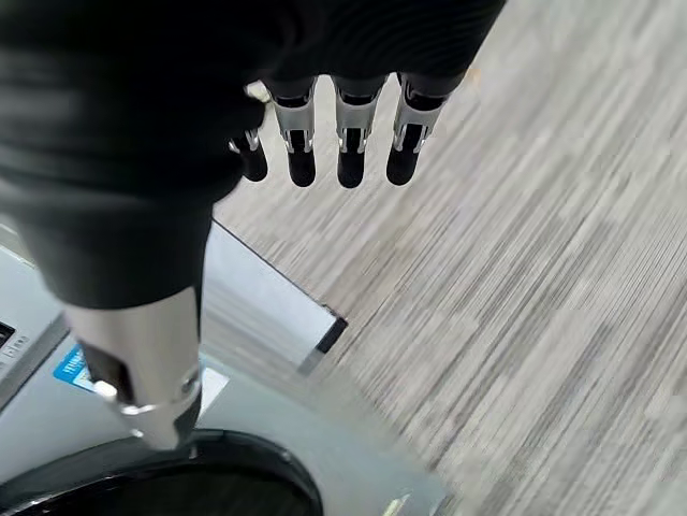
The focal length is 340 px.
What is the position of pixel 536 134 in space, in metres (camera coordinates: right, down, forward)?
(0.594, -0.394, 0.962)

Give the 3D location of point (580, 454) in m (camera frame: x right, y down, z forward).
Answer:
(0.394, 0.281, 0.524)

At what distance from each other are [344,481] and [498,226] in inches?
28.10

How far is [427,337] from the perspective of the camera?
0.832 meters

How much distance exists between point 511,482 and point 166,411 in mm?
669

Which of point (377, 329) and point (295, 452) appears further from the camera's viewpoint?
point (377, 329)

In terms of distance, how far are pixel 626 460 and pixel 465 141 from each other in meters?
1.007

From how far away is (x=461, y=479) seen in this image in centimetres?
61.3

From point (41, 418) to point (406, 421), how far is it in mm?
654

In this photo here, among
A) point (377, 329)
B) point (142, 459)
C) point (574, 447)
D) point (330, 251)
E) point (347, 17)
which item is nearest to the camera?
point (347, 17)

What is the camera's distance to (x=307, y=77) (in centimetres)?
8.4

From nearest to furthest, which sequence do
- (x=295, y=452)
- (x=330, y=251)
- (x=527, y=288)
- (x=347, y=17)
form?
1. (x=347, y=17)
2. (x=295, y=452)
3. (x=527, y=288)
4. (x=330, y=251)

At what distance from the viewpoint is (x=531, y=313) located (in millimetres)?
696

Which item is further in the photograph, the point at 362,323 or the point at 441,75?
the point at 362,323

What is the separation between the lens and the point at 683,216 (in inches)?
23.78

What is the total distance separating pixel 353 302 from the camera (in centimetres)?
109.5

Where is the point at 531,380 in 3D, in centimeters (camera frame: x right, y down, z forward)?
(37.9, 19.7, 62.7)

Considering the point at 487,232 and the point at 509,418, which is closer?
the point at 509,418

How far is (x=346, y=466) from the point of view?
46.0 cm

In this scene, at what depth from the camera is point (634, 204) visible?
26.58 inches

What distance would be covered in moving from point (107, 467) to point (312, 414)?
211 millimetres

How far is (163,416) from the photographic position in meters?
0.087

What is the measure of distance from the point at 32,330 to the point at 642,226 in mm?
924
